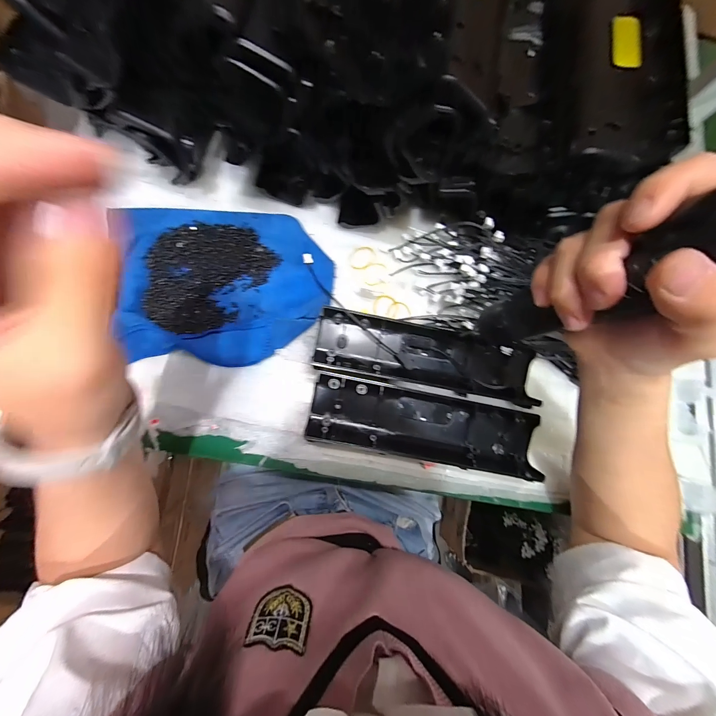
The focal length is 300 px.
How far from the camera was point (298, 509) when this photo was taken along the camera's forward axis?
43.2cm

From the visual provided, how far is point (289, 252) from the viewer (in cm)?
34.7

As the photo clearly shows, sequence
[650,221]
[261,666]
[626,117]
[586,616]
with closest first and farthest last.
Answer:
[650,221] < [261,666] < [586,616] < [626,117]

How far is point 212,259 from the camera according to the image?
0.34m

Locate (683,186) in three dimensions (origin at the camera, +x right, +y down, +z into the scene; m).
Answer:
(0.130, -0.069, 0.122)

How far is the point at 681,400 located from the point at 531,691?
381mm

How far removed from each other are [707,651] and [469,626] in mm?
148

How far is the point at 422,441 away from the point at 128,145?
0.48 m

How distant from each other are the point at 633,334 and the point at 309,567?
312mm

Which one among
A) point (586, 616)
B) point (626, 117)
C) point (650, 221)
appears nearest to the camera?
point (650, 221)

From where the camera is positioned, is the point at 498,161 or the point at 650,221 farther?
the point at 498,161

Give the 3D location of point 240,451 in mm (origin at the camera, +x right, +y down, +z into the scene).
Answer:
(-124, 98, 320)

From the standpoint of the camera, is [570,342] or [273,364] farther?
[273,364]

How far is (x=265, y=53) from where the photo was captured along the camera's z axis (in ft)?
0.74

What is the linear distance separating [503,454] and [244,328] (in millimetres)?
318

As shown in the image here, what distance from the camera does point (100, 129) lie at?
352 mm

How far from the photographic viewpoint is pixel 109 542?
0.723 feet

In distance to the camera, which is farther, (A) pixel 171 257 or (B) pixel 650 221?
(A) pixel 171 257

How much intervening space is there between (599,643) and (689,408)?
32.0 centimetres

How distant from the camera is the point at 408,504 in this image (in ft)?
1.66

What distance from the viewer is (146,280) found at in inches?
12.73

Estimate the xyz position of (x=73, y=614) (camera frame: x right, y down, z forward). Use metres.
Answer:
(-0.179, 0.161, 0.191)

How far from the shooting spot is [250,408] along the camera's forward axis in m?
0.32
